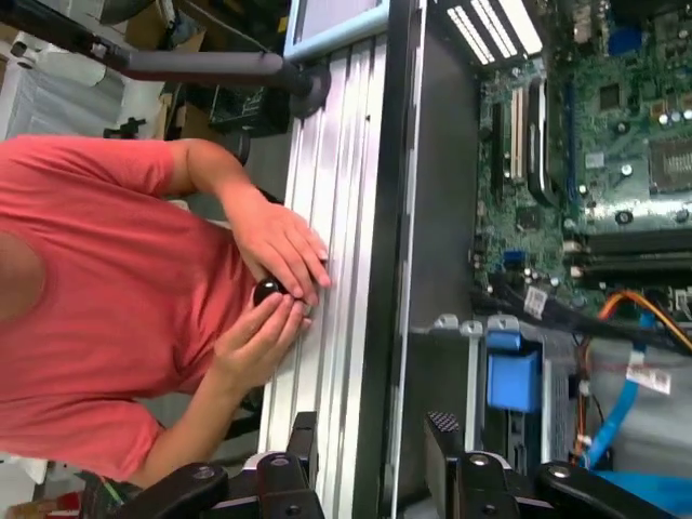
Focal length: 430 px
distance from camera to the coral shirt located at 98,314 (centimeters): 65.4
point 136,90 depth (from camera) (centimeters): 236.4
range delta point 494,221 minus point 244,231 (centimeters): -17.7
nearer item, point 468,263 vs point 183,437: point 468,263
